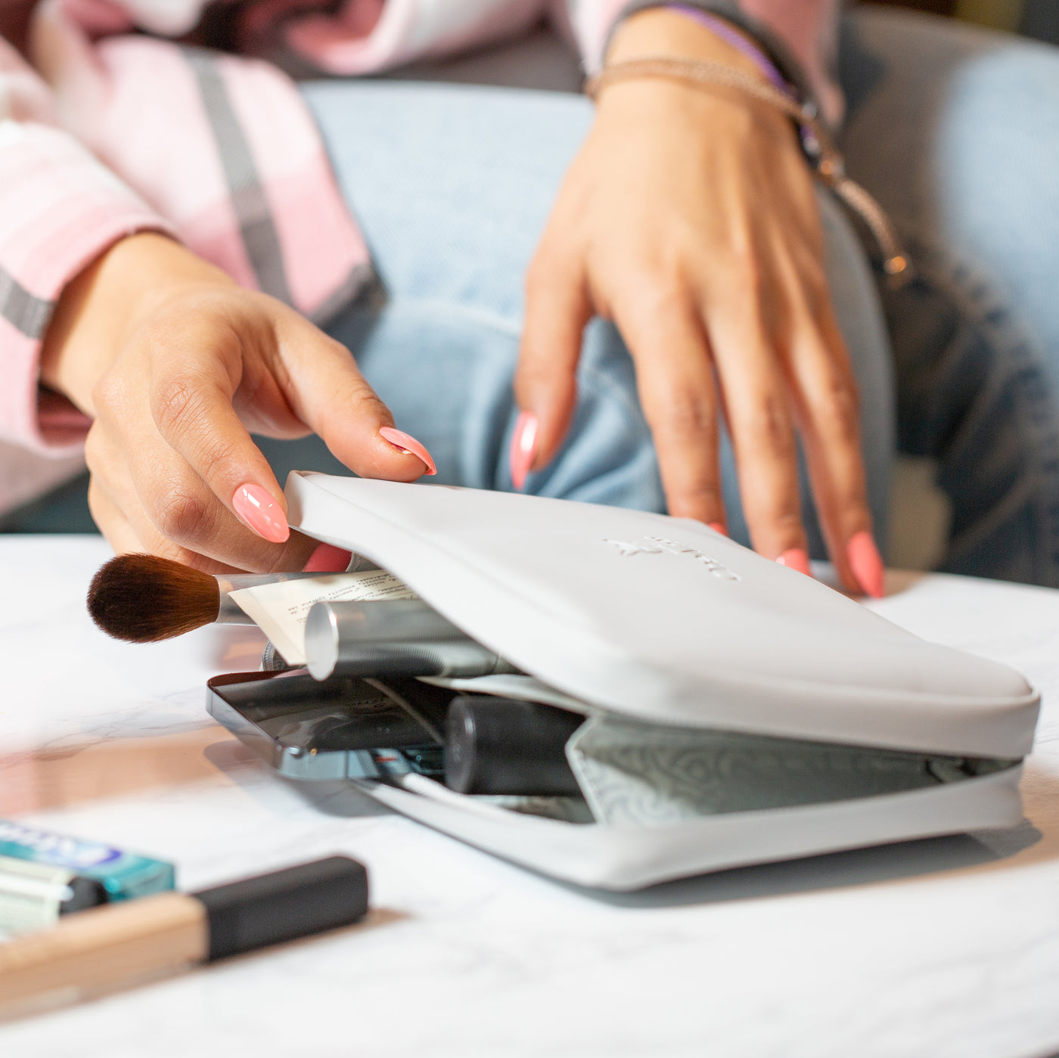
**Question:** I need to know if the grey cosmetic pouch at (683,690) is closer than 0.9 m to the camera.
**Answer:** yep

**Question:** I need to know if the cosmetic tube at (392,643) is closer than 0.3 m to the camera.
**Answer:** nope

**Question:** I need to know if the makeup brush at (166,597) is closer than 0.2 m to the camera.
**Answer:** nope

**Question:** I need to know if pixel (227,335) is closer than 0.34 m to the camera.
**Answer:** nope

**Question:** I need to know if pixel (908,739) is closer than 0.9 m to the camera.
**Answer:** yep

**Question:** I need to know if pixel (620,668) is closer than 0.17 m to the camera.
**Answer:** nope

